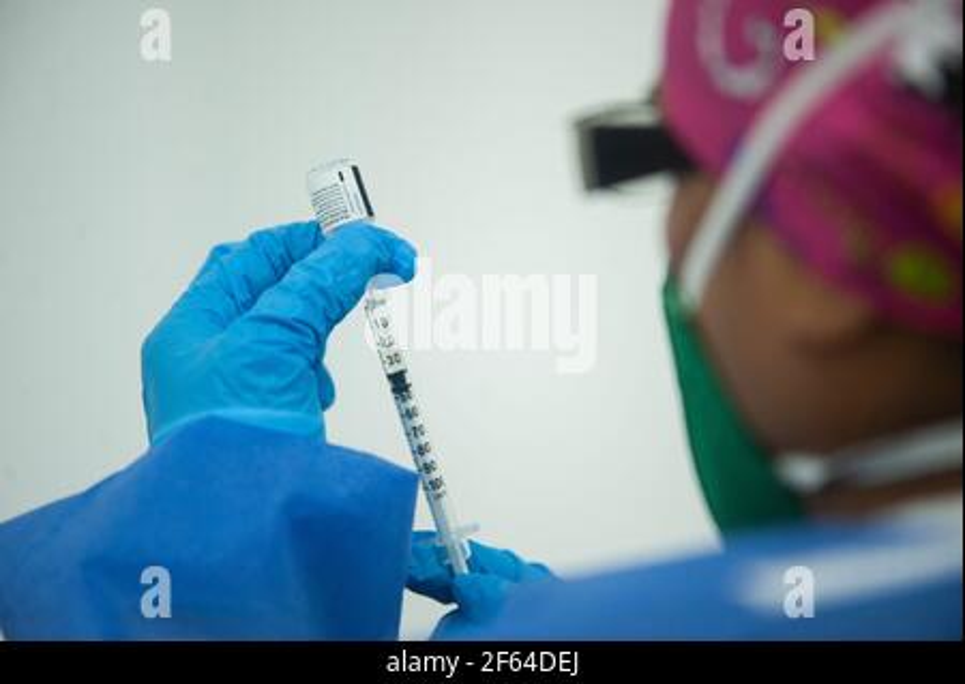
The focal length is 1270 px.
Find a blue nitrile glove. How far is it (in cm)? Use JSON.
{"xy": [262, 326], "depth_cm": 36.6}
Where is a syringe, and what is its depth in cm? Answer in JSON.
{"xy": [344, 211], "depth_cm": 38.3}
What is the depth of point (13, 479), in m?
0.440
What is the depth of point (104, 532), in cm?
33.6
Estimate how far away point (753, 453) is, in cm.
30.6
